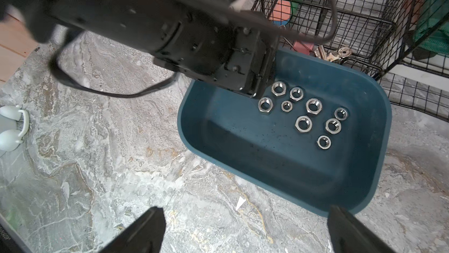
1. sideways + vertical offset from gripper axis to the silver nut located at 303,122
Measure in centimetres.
8.4 cm right, 4.9 cm down
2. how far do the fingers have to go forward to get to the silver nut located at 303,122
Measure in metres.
0.182 m
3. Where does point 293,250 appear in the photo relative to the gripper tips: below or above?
below
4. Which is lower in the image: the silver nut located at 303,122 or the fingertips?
the fingertips
